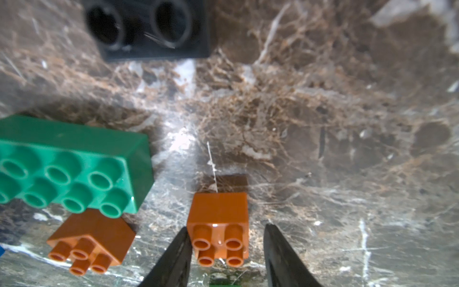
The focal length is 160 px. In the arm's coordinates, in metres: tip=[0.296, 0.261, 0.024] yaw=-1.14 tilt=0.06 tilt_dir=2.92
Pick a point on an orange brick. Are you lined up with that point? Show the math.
Orange brick: pixel (218, 208)
Going straight down, the gripper lands at: (230, 234)
Offset right in the image ~ -0.006 m
Offset up in the image ~ 0.018 m
Image right, in the arm's axes = (cos(yaw), sin(yaw)) = (cos(-1.14), sin(-1.14)) = (0.418, -0.909)
Image up, in the arm's axes = (-sin(yaw), cos(yaw)) = (0.909, 0.418)
Move = offset right * image right + offset up * image up = -0.006 * (0.418, -0.909) + 0.018 * (0.909, 0.418) = (0.014, 0.013) m
Target = tip + move = (0.296, 0.261) + (0.014, 0.013) = (0.310, 0.274) m
Distance to move = sqrt(0.014**2 + 0.013**2) = 0.019 m
Lined up (within 0.02 m)? 0.019 < 0.02, so yes
